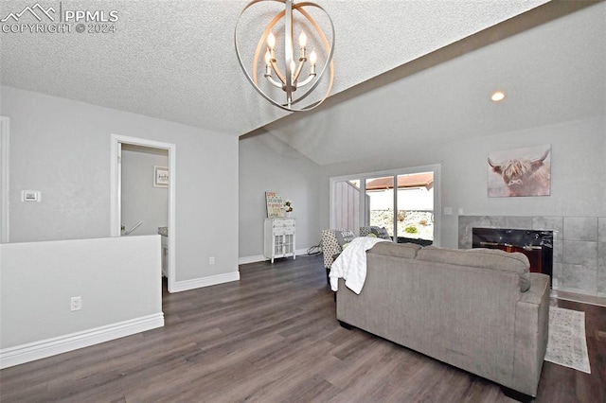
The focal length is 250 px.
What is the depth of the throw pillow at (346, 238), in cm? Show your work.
Edges: (335, 236), (355, 236)
True size ≈ 33.3 cm
Size in the image = 355 − 335 = 20 px
Depth = focal length × true size ÷ size in the image = 250 × 33.3 ÷ 20 = 416.2 cm
